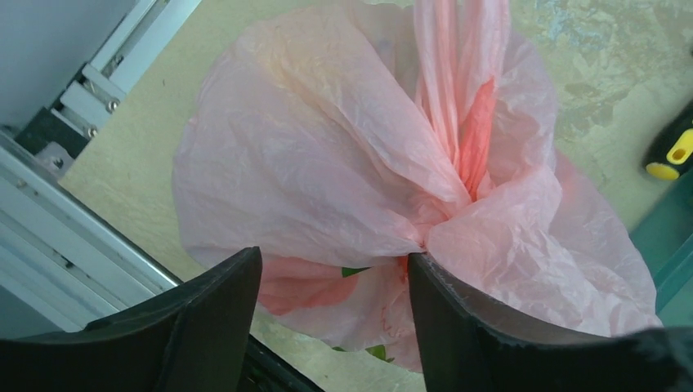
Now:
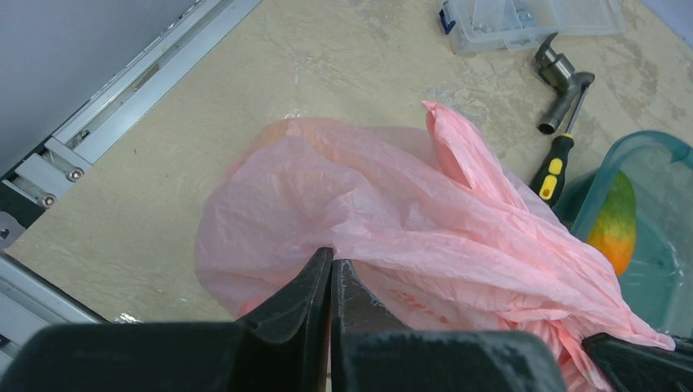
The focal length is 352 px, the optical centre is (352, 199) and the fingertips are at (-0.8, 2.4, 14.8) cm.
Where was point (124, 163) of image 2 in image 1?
[154, 96]
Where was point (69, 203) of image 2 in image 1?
[106, 139]
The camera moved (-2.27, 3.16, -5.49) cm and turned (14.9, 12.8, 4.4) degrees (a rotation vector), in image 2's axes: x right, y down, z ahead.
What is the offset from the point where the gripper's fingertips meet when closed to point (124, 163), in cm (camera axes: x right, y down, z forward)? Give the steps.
Match in image 1: (154, 96)
Lens distortion: small
Corrected for the turn = (154, 96) rotated by (-14.9, -12.8, -4.4) degrees = (39, 202)
Shift in x = 39 - 124 = -85 px
Pixels from centre = 39 - 352 = -313 px
Depth = (focal length · move right - pixels from centre · move ahead) / shift = (352 · (-2.27) - (-313) · (-5.49)) / (-85) = (-799.04 - 1718.37) / (-85) = -2517.41 / (-85) = 29.6 cm
Right of the camera ≈ -19.4 cm
Down from the camera ≈ -3.0 cm
From the fingertips = (right, down, depth) - fingertips = (-19.4, -3.0, 29.6) - (-0.8, 2.4, 14.8) = (-18.6, -5.4, 14.8) cm
Between the fingers? no
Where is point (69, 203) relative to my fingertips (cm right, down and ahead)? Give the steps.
Match in image 1: (106, 139)
Lens distortion: small
Corrected for the turn = (106, 139) rotated by (-14.9, -12.8, -4.4) degrees = (-35, 255)
Shift in x = -35 - 69 = -104 px
Pixels from centre = -35 - 352 = -387 px
Depth = (focal length · move right - pixels from centre · move ahead) / shift = (352 · (-2.27) - (-387) · (-5.49)) / (-104) = (-799.04 - 2124.63) / (-104) = -2923.67 / (-104) = 28.1 cm
Right of the camera ≈ -22.9 cm
Down from the camera ≈ 0.4 cm
From the fingertips = (right, down, depth) - fingertips = (-22.9, 0.4, 28.1) - (-0.8, 2.4, 14.8) = (-22.1, -2.0, 13.3) cm
Between the fingers? no
